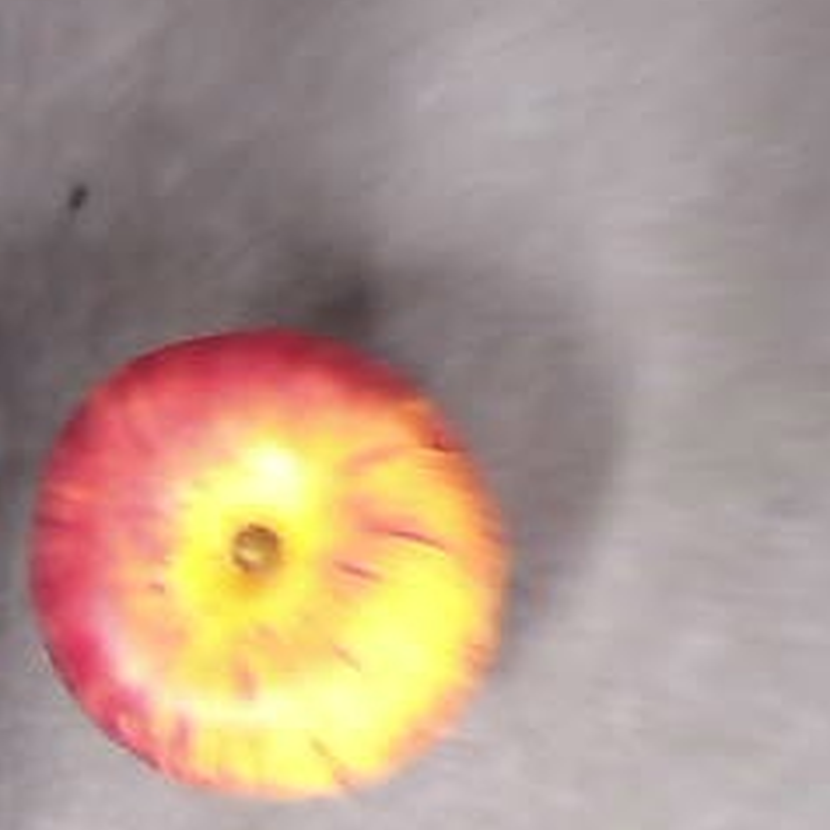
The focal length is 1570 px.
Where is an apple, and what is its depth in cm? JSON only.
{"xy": [267, 548], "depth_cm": 23.4}
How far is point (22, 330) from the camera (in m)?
0.308
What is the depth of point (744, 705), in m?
0.282
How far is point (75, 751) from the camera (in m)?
0.311
